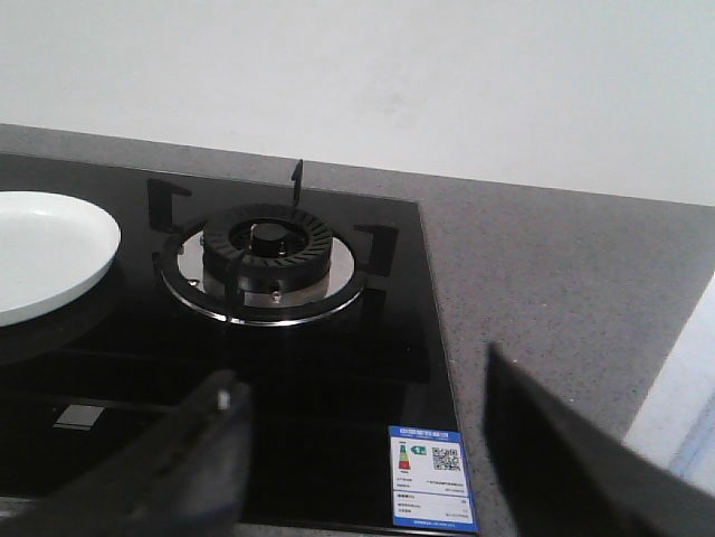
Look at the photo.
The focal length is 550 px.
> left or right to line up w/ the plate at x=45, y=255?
Left
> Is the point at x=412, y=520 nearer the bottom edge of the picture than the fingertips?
Yes
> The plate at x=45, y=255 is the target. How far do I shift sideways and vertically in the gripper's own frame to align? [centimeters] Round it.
Left by 25 centimeters, down by 9 centimeters
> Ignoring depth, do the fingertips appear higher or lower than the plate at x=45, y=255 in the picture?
Lower
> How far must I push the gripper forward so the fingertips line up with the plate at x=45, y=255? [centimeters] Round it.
32 centimeters
